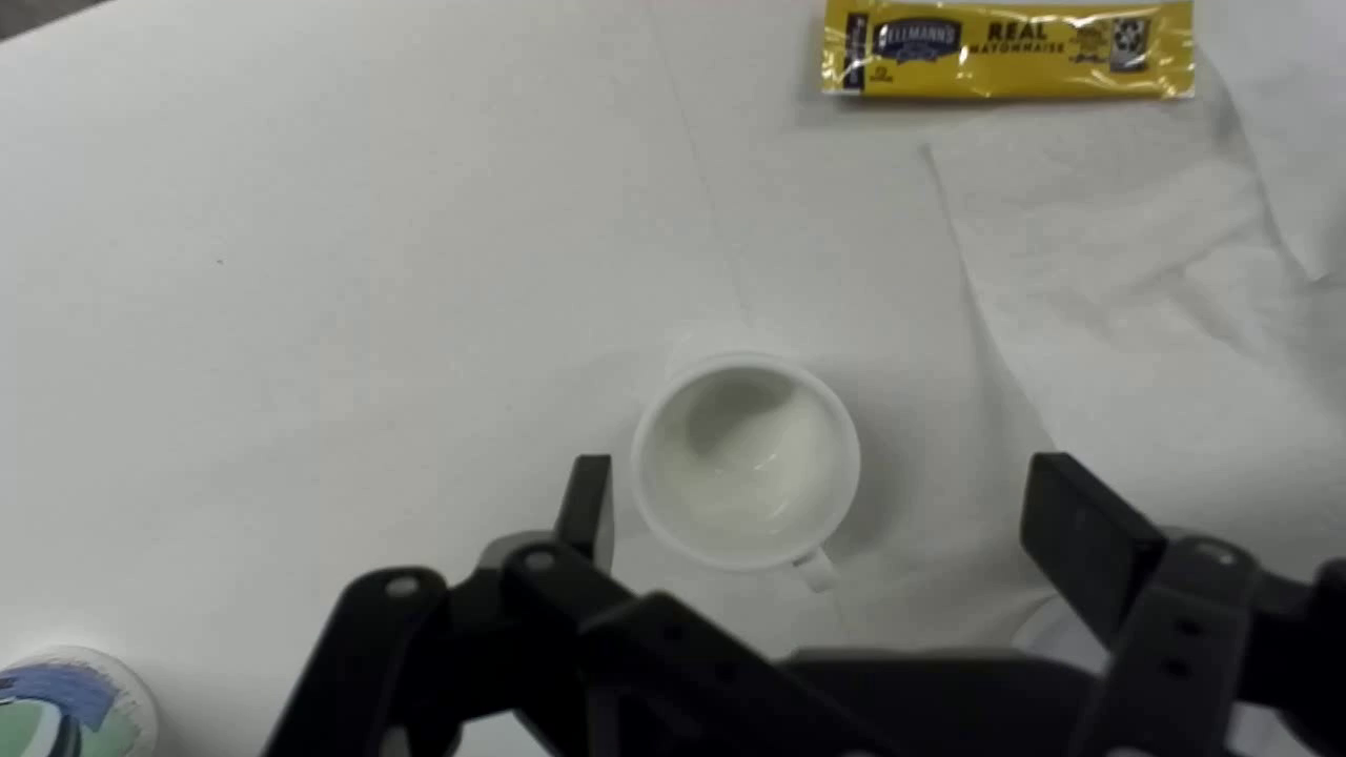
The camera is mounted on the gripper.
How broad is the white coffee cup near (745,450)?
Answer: Close to 72 mm.
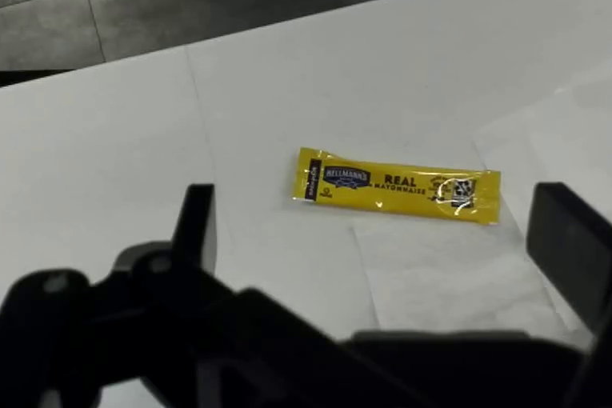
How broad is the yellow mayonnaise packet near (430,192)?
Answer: Close to 25 mm.
